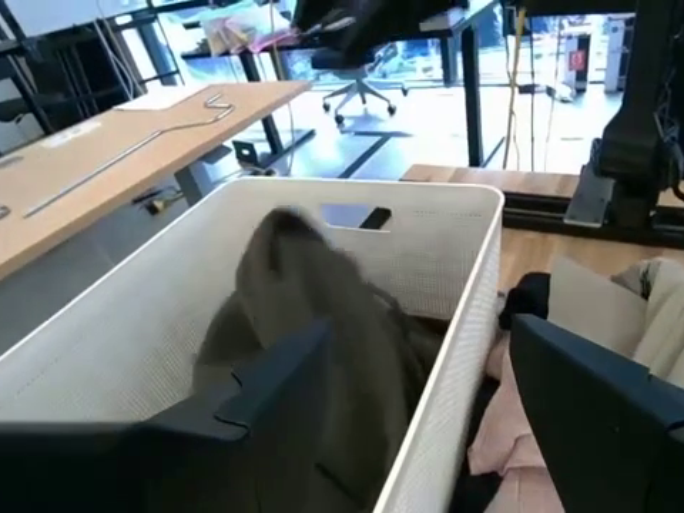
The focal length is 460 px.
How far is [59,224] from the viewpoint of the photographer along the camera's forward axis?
3.177 feet

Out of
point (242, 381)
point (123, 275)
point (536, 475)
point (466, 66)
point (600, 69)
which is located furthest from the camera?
point (600, 69)

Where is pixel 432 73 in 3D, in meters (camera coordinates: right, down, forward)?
(0.678, -1.361, 3.392)

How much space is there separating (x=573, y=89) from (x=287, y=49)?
2013 mm

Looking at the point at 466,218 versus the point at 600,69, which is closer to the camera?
the point at 466,218

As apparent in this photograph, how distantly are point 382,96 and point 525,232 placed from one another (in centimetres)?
274.5

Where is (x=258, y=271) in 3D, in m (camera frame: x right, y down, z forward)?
(-0.062, 0.011, 0.355)

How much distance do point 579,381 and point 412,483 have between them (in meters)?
0.186

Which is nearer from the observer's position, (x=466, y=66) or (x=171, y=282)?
(x=171, y=282)

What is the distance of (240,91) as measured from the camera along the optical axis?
1604 millimetres

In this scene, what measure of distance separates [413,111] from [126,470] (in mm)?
3313

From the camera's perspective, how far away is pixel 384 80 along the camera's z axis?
3533 mm

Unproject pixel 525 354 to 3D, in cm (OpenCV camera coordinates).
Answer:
(3.9, 2.0, 9.4)

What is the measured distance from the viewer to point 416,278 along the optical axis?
462mm

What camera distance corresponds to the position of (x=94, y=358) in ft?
1.257

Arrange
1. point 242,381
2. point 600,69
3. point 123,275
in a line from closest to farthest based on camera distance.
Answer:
point 242,381 → point 123,275 → point 600,69

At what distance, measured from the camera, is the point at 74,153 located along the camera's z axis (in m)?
1.386

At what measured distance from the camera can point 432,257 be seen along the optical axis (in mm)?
440

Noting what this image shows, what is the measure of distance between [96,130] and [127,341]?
4.600ft

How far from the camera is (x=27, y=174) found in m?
1.307

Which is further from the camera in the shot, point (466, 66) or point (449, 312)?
point (466, 66)

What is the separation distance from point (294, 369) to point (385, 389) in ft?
0.758

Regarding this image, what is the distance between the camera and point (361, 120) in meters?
3.228
